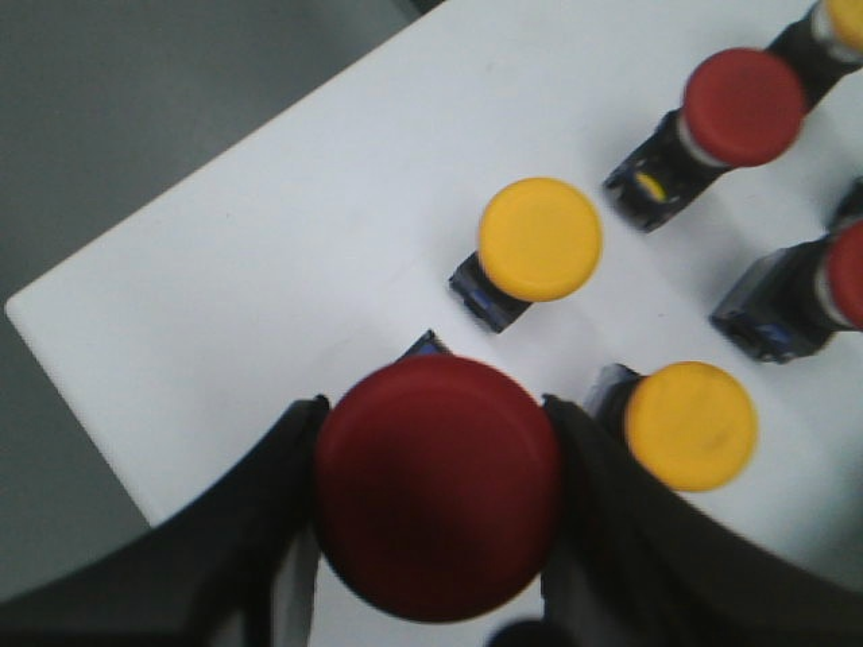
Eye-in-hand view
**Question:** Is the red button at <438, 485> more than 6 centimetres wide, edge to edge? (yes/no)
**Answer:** no

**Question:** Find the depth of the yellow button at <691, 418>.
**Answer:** 19.1 centimetres

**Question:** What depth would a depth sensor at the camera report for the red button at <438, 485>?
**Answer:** 10.0 centimetres

